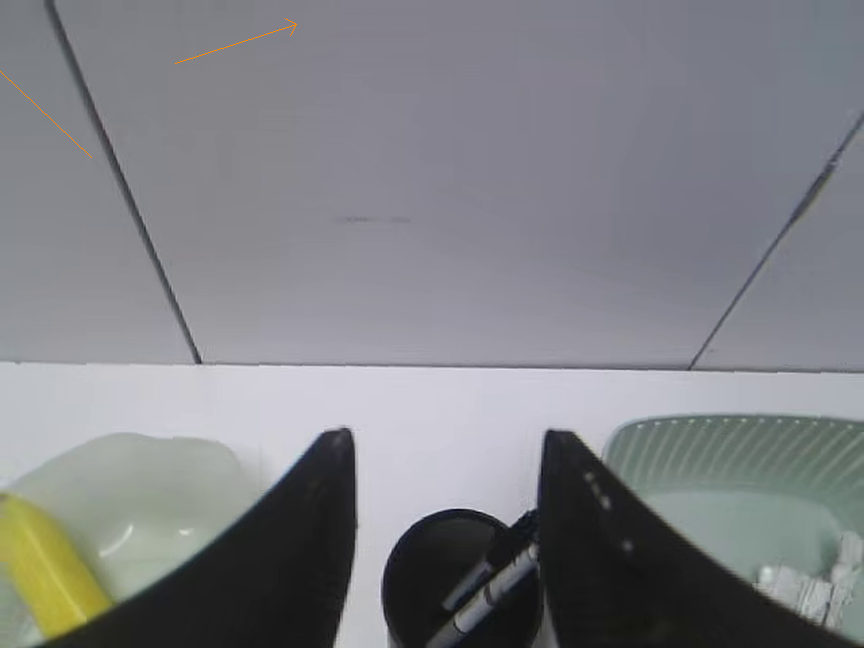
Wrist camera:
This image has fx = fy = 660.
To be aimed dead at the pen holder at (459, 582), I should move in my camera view down.
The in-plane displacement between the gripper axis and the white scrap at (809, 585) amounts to 23.1 centimeters right and 24.2 centimeters down.
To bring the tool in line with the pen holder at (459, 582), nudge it right.
